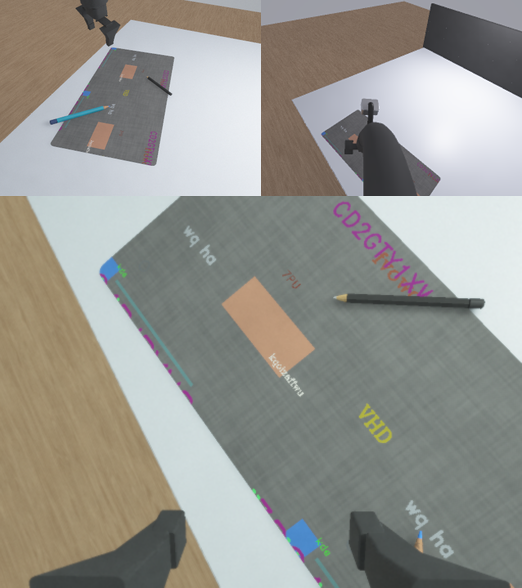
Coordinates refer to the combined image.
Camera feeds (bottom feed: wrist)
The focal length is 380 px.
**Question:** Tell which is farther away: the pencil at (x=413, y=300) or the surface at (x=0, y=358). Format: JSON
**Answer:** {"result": "surface at (x=0, y=358)"}

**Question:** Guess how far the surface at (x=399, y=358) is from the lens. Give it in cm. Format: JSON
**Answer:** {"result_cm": 27.7}

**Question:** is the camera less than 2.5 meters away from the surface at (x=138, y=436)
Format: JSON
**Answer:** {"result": true}

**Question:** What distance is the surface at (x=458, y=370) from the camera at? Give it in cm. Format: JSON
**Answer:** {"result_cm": 26.8}

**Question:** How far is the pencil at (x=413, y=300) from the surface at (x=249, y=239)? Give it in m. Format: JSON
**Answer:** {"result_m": 0.139}

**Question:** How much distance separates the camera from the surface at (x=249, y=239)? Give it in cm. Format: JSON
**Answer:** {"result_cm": 31.3}

